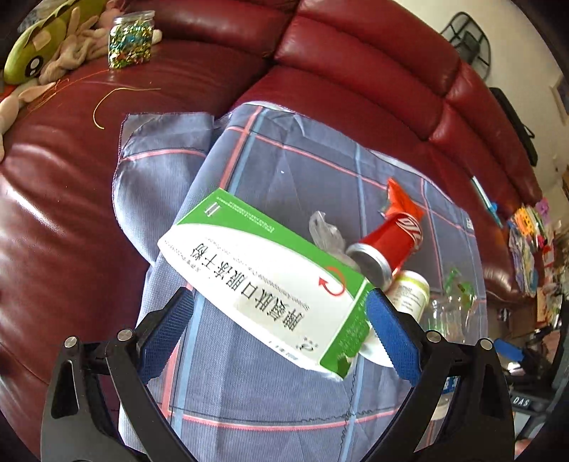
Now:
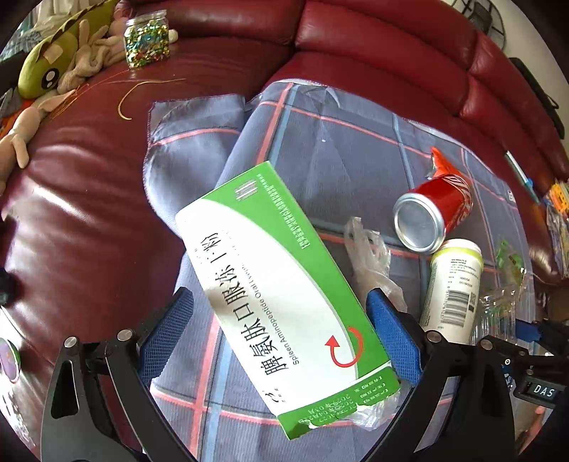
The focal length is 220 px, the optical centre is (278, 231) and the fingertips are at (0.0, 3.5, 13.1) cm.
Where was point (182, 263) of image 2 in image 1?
[147, 279]
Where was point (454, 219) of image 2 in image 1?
[401, 262]
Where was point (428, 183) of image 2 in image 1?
[379, 228]
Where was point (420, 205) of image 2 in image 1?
[368, 255]
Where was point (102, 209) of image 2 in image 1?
[74, 223]
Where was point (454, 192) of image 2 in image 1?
[404, 237]
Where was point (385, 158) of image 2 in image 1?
[340, 190]
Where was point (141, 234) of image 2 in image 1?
[109, 250]
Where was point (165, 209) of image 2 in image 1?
[132, 229]
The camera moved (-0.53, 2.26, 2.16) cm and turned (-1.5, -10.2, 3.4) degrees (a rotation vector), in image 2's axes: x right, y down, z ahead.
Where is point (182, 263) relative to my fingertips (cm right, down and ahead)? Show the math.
In image 1: (147, 279)
Lens distortion: too large to triangulate
Estimated depth ≈ 15.7 cm
Right of the camera ≈ -7.3 cm
Down from the camera ≈ 2.5 cm
From the fingertips = (right, down, depth) - fingertips = (-7.3, 2.5, 15.7) - (0.0, 3.5, 13.1) = (-7.3, -1.0, 2.6) cm
Would the fingertips close on that exact spot? no
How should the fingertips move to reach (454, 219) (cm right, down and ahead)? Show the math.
In image 1: (401, 262)
Lens distortion: too large to triangulate
Estimated depth ≈ 14.6 cm
Right of the camera ≈ 15.4 cm
Down from the camera ≈ -1.0 cm
From the fingertips = (right, down, depth) - fingertips = (15.4, -1.0, 14.6) - (0.0, 3.5, 13.1) = (15.4, -4.5, 1.5) cm
Would the fingertips close on that exact spot? no
